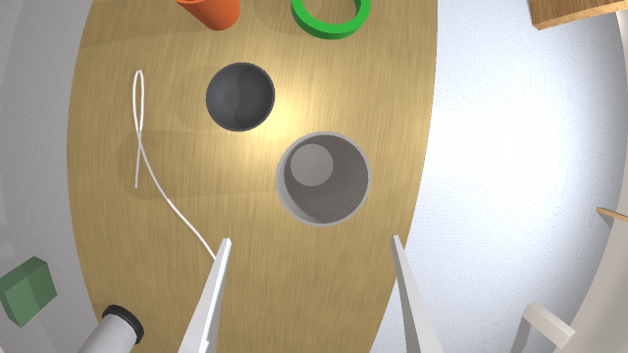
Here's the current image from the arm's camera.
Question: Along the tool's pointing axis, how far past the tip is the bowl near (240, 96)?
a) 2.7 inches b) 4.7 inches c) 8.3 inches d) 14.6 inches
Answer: c) 8.3 inches

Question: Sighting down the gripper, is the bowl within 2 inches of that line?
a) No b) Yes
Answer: a) No

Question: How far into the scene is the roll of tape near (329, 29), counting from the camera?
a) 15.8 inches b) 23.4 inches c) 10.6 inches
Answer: c) 10.6 inches

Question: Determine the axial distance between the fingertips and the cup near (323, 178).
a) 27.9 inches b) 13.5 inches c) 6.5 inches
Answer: c) 6.5 inches

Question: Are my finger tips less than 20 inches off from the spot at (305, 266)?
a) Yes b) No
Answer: a) Yes

